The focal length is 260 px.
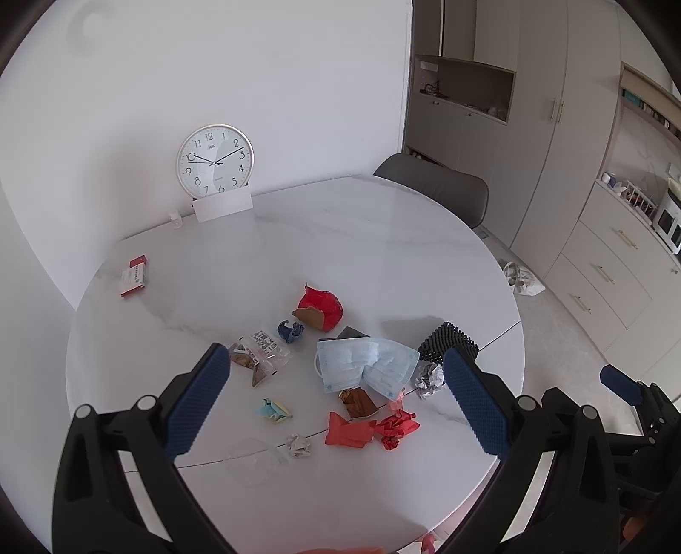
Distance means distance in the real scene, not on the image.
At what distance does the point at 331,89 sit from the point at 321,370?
845 mm

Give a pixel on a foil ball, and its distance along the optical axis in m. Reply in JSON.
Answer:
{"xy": [427, 376], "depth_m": 0.399}

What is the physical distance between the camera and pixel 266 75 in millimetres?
600

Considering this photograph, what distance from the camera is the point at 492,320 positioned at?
0.51 meters

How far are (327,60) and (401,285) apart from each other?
747 mm

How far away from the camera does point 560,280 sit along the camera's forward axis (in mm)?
1379

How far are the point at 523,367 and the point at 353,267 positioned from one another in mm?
457

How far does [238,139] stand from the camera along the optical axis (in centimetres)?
69.4

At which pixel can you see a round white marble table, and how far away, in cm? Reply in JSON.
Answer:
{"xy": [383, 238], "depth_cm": 70.1}

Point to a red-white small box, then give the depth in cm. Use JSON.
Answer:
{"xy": [134, 275], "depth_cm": 57.1}

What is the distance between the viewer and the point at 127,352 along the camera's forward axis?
0.43 metres

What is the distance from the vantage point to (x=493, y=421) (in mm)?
67

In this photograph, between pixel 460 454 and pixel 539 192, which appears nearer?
pixel 460 454

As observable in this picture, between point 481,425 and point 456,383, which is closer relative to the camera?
point 481,425

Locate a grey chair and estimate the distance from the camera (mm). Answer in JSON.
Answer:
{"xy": [438, 187], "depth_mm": 894}

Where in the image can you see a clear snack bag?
[259, 353]

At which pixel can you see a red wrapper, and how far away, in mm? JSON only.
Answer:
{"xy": [321, 307], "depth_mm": 490}

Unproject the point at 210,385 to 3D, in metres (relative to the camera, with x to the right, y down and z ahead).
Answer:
(-0.051, 0.044, 0.092)

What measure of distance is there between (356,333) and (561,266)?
5.969 feet

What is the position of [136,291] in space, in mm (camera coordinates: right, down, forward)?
(-538, 36, 557)

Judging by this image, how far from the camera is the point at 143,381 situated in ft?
1.29

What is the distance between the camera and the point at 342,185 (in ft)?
3.03

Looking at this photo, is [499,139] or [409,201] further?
[499,139]
